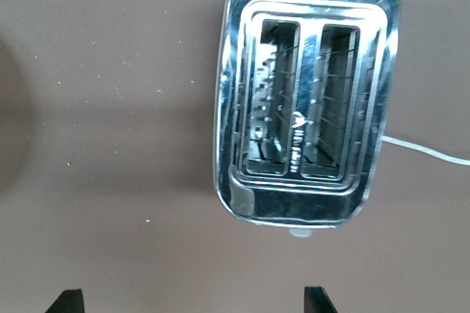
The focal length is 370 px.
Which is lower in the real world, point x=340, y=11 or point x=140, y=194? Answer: point x=140, y=194
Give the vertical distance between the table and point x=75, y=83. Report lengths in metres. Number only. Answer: 0.000
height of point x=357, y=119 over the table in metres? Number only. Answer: 0.175
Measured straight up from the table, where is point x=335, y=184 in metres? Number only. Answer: 0.179
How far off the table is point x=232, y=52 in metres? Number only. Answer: 0.181
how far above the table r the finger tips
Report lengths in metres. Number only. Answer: 0.374
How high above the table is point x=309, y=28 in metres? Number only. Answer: 0.181
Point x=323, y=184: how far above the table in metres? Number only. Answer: 0.179
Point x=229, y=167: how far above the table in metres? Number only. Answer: 0.177
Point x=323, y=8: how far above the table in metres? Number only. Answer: 0.184
